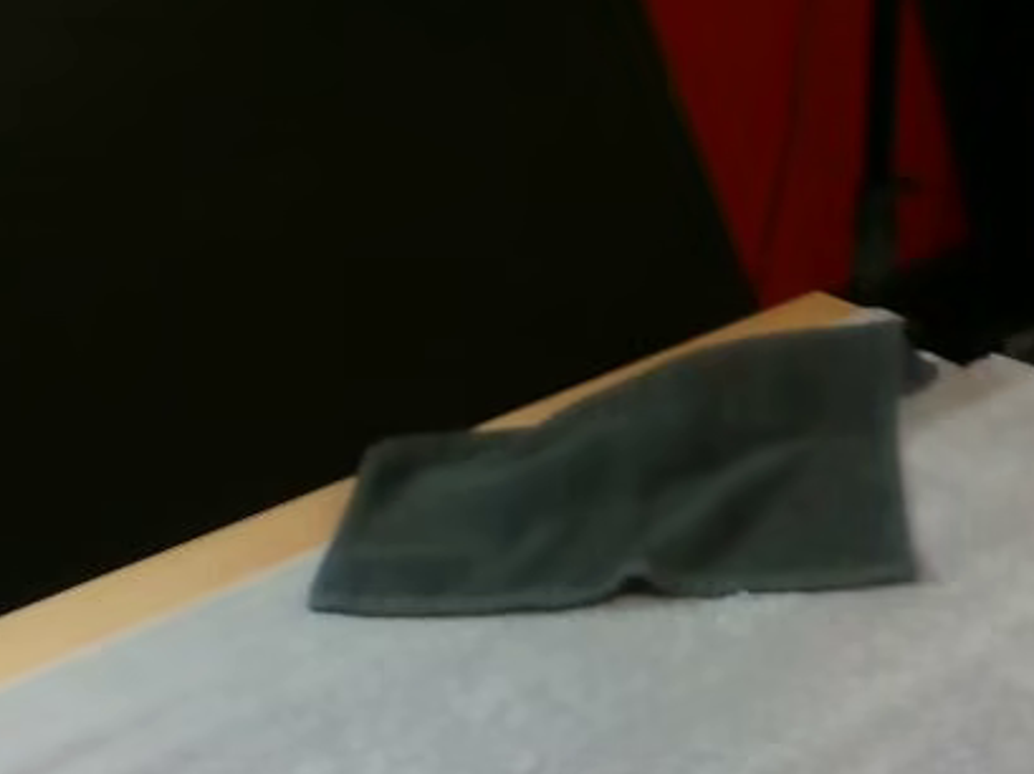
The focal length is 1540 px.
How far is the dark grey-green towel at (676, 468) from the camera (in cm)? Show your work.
Physical size ≈ 27.1 cm
Opposite edges: (354, 492), (896, 452)
Apparent size = √((896 − 354)² + (492 − 452)²) = 543 px
Depth = focal length × physical size ÷ apparent size = 1540 × 27.1 ÷ 543 = 76.9 cm
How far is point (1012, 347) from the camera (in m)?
0.906
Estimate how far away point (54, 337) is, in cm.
101.9
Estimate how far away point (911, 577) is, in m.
0.678
